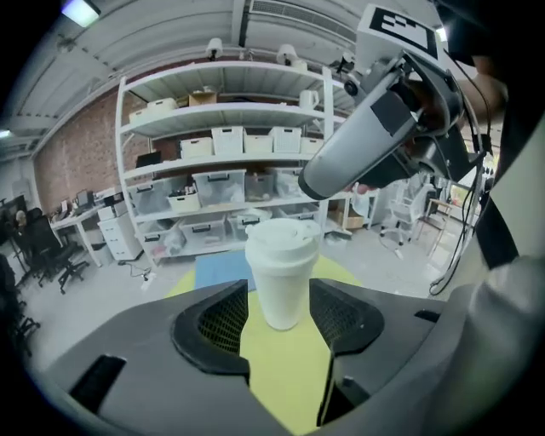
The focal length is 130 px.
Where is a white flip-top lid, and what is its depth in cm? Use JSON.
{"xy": [281, 245], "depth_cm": 12.3}
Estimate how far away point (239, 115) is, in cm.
100.8
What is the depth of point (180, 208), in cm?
92.5
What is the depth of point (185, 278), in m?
0.296
